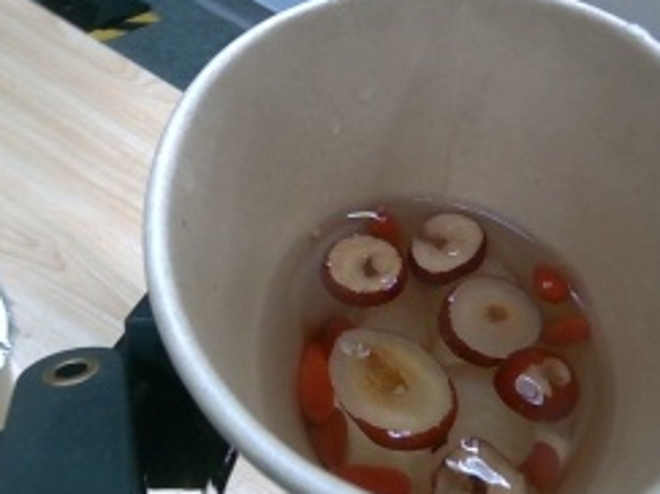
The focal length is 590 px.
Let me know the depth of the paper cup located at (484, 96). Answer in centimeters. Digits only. 11.8
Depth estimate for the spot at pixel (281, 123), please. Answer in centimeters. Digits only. 10.0
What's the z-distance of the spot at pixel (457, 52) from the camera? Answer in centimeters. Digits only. 11.2
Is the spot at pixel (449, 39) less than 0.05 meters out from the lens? No
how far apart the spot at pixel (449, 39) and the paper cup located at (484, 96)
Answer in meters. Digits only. 0.015
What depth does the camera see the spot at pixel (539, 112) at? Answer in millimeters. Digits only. 113
